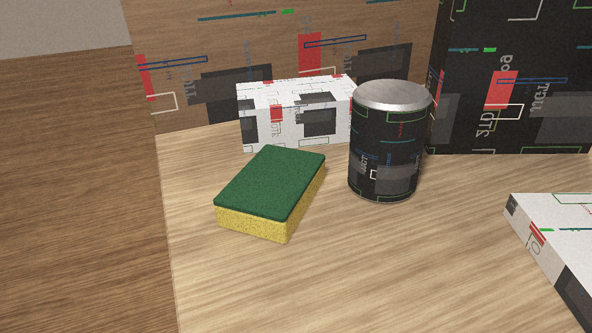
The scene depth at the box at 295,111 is 44.2cm.
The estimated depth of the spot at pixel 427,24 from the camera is 88.2cm.
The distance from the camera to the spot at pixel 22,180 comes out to 186.0cm.
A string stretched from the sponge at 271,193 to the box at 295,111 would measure 14.2cm.
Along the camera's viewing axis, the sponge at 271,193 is 33.7cm out.
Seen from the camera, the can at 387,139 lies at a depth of 32.5cm.
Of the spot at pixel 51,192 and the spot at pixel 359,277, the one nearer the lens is the spot at pixel 359,277.
